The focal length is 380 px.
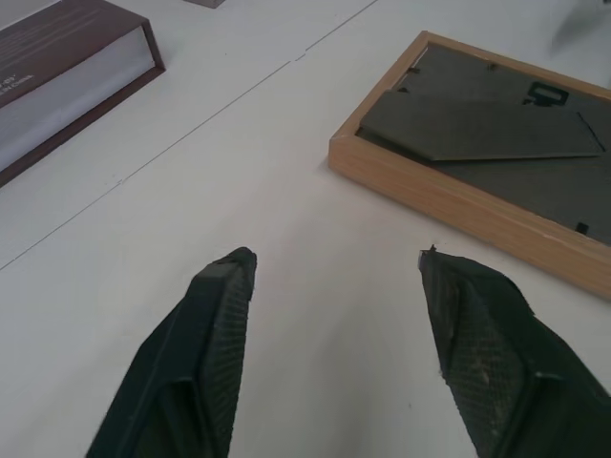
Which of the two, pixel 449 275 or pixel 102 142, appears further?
pixel 102 142

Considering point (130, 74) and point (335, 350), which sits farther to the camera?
point (130, 74)

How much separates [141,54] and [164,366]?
28.4 cm

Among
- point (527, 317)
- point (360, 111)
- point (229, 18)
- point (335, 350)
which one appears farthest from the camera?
point (229, 18)

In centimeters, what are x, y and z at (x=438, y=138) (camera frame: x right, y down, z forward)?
(7.3, -5.0, 20.5)

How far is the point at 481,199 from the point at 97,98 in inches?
10.12

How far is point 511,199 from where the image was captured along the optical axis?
18.6 cm

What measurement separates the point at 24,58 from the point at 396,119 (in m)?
0.240

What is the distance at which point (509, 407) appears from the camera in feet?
0.203

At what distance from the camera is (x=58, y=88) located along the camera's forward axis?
0.237m

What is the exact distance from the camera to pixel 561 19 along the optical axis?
33.5 centimetres

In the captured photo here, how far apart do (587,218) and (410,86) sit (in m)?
0.126

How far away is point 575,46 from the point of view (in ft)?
1.021

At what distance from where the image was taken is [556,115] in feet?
0.724

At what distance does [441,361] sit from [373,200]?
0.469 feet

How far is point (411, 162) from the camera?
0.201 metres

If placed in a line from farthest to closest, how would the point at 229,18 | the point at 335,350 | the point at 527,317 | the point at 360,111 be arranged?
the point at 229,18 > the point at 360,111 > the point at 335,350 > the point at 527,317

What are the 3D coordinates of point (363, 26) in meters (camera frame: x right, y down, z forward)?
(0.051, -0.181, 0.330)

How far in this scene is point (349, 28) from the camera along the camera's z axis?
329 mm

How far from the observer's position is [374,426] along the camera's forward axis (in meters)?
0.142

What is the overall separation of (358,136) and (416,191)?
0.145 ft

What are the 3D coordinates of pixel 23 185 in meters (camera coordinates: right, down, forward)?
(-0.182, -0.029, 0.240)

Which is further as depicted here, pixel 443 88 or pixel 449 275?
pixel 443 88
